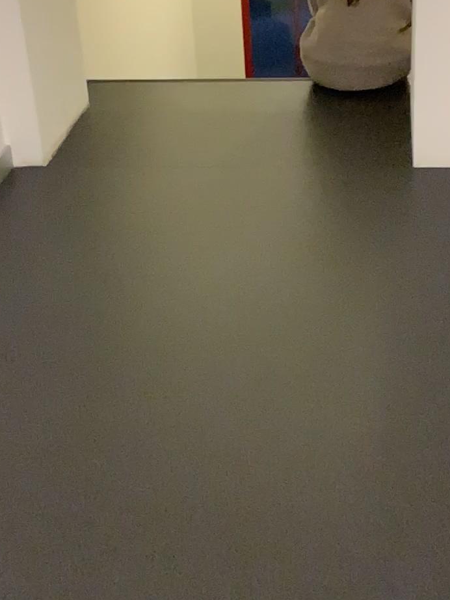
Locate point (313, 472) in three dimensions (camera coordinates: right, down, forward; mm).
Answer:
(172, 334, 2083)

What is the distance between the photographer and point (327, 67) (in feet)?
12.6

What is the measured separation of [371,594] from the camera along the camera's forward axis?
182 centimetres

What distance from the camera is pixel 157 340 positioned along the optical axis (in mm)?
2518

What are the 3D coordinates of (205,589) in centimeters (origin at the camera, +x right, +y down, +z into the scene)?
(-3, 49, 185)

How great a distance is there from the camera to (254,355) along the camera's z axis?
244 cm

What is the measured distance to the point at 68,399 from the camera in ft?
7.67

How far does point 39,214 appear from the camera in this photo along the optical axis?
313cm

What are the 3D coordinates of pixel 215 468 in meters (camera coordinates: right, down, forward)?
(-0.02, 0.33, 2.11)

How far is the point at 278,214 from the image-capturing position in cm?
304

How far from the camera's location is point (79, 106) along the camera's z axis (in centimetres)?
382

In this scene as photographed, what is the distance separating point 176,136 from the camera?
3620mm

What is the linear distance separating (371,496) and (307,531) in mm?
149
